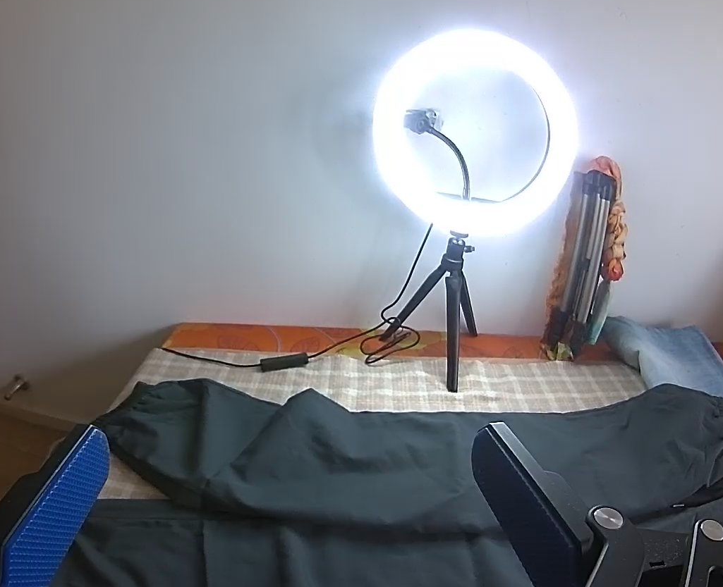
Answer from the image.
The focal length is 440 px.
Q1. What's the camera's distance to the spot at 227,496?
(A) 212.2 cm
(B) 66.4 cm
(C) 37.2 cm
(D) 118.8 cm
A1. C

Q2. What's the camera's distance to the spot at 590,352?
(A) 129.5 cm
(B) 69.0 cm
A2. B

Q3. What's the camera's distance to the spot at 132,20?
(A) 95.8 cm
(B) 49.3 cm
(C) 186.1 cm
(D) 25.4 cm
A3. B

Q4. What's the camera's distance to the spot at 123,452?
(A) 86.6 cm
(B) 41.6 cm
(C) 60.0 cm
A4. B

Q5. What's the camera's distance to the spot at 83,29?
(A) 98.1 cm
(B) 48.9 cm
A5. B

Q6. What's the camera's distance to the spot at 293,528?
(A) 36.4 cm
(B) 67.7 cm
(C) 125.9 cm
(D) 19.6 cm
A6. A

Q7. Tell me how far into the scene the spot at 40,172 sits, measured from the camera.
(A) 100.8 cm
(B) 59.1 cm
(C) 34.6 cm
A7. B

